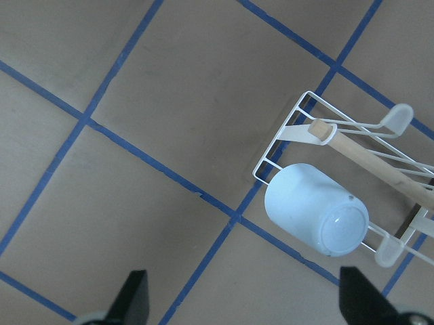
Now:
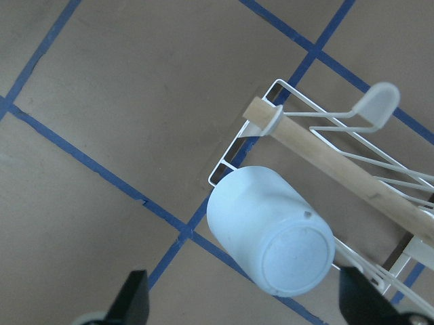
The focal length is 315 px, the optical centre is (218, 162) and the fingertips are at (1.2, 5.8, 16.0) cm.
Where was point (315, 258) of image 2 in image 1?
[356, 229]
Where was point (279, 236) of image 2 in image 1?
[333, 213]
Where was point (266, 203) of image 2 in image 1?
[320, 191]
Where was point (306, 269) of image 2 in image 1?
[350, 236]
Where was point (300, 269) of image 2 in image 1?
[346, 236]
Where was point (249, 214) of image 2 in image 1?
[307, 199]
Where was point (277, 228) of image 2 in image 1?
[331, 208]
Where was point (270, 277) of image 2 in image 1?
[327, 242]
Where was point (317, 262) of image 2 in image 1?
[357, 231]
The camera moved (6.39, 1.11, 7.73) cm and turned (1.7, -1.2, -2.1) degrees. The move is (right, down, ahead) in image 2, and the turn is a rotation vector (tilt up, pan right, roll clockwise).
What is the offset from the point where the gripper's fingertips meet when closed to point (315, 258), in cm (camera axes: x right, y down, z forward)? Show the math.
In image 1: (356, 229)
Lens distortion: small
Corrected for the turn = (356, 229) rotated by (-1.7, 1.2, 2.1) degrees = (362, 245)
Parallax in x = 362 - 315 = 47 px
Pixels from centre = 362 - 218 = 144 px
Depth = (focal length × move right - pixels from centre × move ahead) / parallax = (315 × 6.39 - 144 × 7.73) / 47 = (2012.85 - 1113.12) / 47 = 899.73 / 47 = 19.1 cm
Right of the camera = (x - centre x) × depth / focal length = (315 - 218) × 19.1 / 315 = 5.9 cm
Down from the camera = (y - centre y) × depth / focal length = (258 - 162) × 19.1 / 315 = 5.8 cm
Offset = (right, down, depth) - fingertips = (5.9, 5.8, 19.1) - (1.2, 5.8, 16.0) = (4.7, 0.0, 3.1) cm
Would closing now pinch that exact spot? no
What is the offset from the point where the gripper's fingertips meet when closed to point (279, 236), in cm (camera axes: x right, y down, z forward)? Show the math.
In image 1: (333, 213)
Lens distortion: small
Corrected for the turn = (333, 213) rotated by (-1.7, 1.2, 2.1) degrees = (339, 227)
Parallax in x = 339 - 279 = 60 px
Pixels from centre = 339 - 218 = 121 px
Depth = (focal length × move right - pixels from centre × move ahead) / parallax = (315 × 6.39 - 121 × 7.73) / 60 = (2012.85 - 935.33) / 60 = 1077.52 / 60 = 18.0 cm
Right of the camera = (x - centre x) × depth / focal length = (279 - 218) × 18.0 / 315 = 3.5 cm
Down from the camera = (y - centre y) × depth / focal length = (236 - 162) × 18.0 / 315 = 4.2 cm
Offset = (right, down, depth) - fingertips = (3.5, 4.2, 18.0) - (1.2, 5.8, 16.0) = (2.3, -1.6, 2.0) cm
Would closing now pinch that exact spot? no
